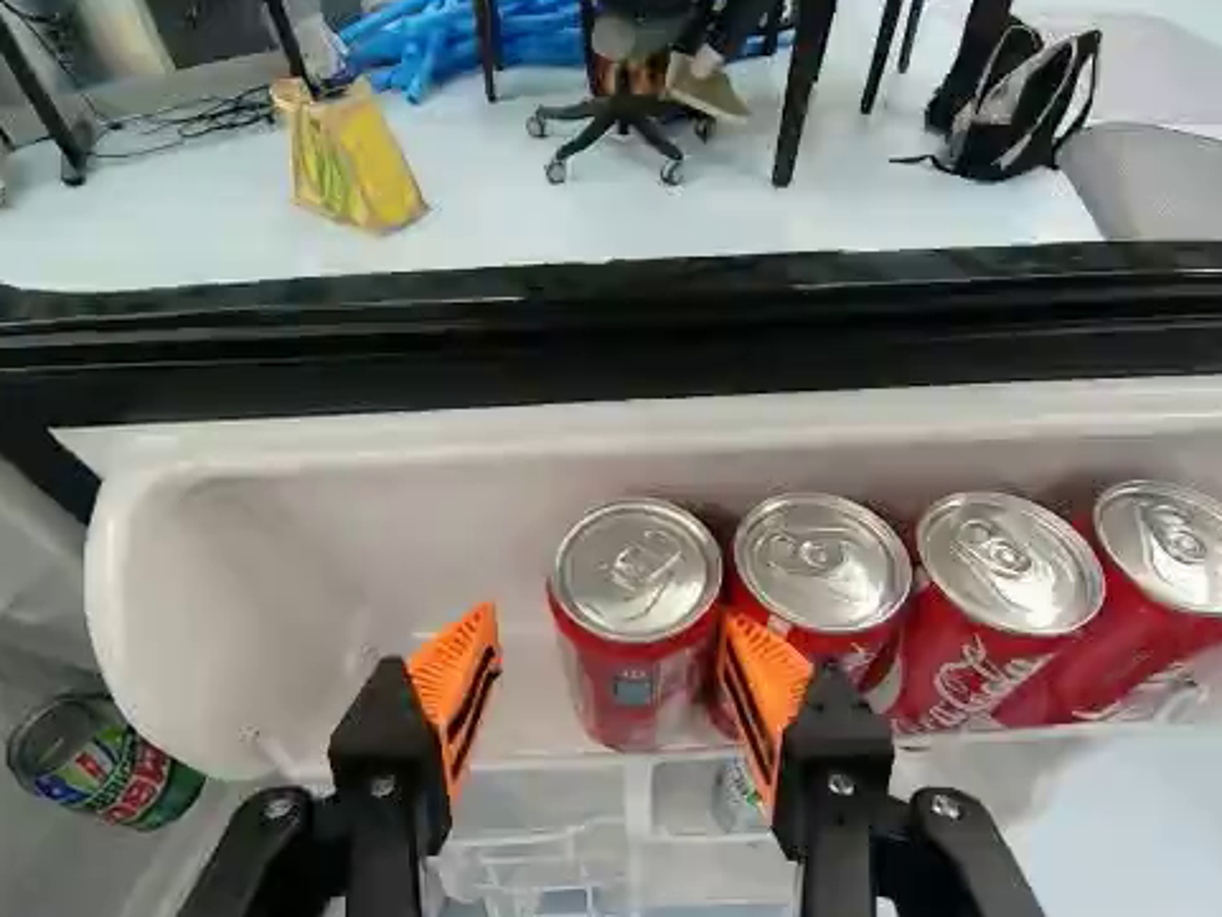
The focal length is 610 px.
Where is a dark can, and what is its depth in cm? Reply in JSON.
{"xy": [80, 755], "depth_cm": 36.3}
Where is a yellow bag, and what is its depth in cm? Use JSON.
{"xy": [349, 168], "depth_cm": 173.5}
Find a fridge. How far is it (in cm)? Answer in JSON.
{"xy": [209, 499], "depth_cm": 18.9}
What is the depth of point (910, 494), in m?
0.206
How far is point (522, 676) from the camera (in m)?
0.270
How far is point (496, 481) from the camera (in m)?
0.199
